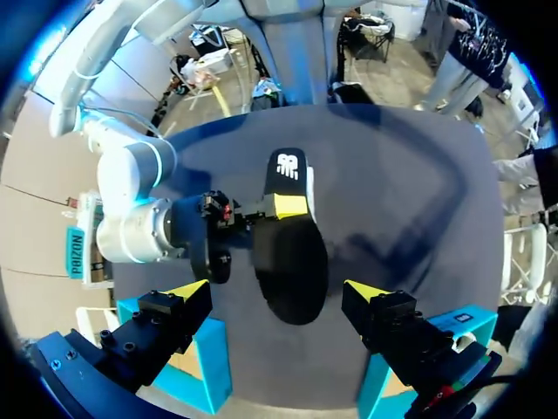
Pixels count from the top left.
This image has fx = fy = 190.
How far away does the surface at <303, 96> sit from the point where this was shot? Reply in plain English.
Looks like 30.6 inches.

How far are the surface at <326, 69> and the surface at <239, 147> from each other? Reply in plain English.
I get 23.1 inches.

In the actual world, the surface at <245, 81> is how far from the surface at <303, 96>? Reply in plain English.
That's roughly 49.5 inches.

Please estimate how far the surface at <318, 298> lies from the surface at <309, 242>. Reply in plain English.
approx 2.6 inches

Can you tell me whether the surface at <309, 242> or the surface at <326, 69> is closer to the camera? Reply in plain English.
The surface at <309, 242>, it seems.

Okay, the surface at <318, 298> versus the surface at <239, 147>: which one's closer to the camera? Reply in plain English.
Should be the surface at <318, 298>.

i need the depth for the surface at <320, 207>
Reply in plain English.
Its depth is about 17.3 inches.

